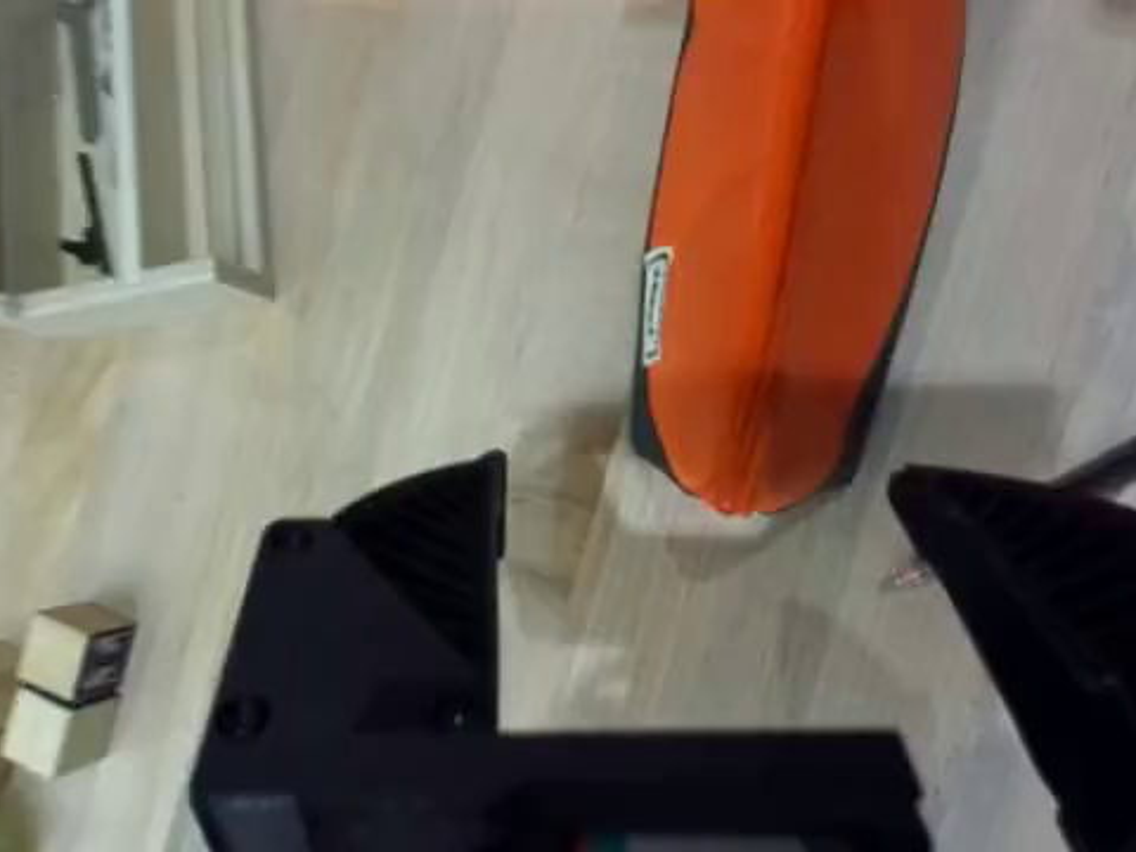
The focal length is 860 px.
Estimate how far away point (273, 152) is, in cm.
37.9
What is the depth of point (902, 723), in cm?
29.0
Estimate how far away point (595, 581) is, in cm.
32.4
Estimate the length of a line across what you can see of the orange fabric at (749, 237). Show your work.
Real size ≈ 8.1 cm
Edges: (653, 220), (912, 268)
Apparent size = √((912 − 653)² + (268 − 220)²) = 263 px
